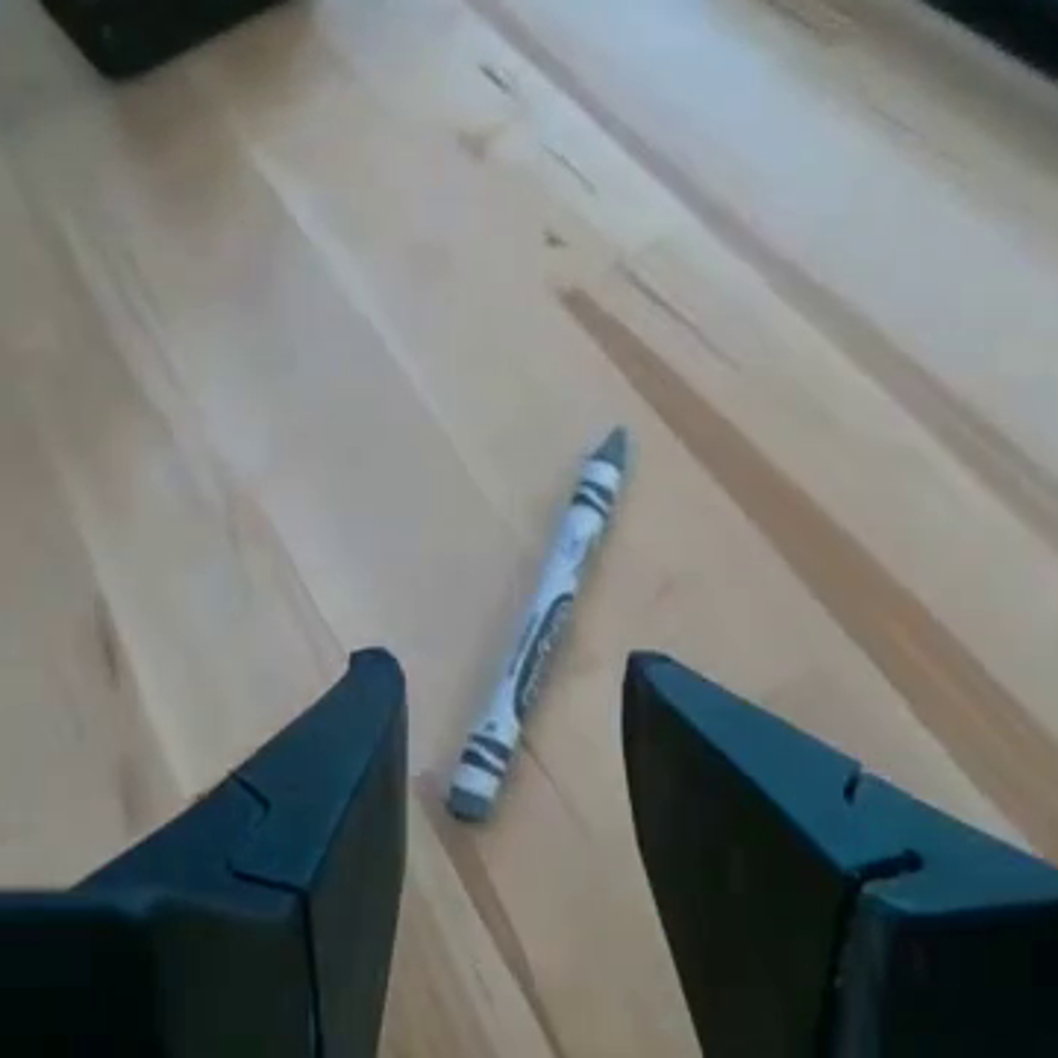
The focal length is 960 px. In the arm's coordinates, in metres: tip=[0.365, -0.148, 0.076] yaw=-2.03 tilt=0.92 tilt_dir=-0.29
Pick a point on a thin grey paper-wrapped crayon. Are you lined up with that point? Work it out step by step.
Thin grey paper-wrapped crayon: pixel (542, 624)
Where the gripper would land if lowered vertically: (590, 855)
Offset right in the image ~ -0.006 m
Offset up in the image ~ 0.046 m
Image right, in the arm's axes = (cos(yaw), sin(yaw)) = (cos(-2.03), sin(-2.03)) = (-0.443, -0.896)
Image up, in the arm's axes = (-sin(yaw), cos(yaw)) = (0.896, -0.443)
Move = offset right * image right + offset up * image up = -0.006 * (-0.443, -0.896) + 0.046 * (0.896, -0.443) = (0.044, -0.015) m
Goal = tip + move = (0.365, -0.148) + (0.044, -0.015) = (0.409, -0.163) m
Length of the move = sqrt(0.044**2 + (-0.015)**2) = 0.046 m
Lined up (within 0.02 m)? 0.046 >= 0.02, so no
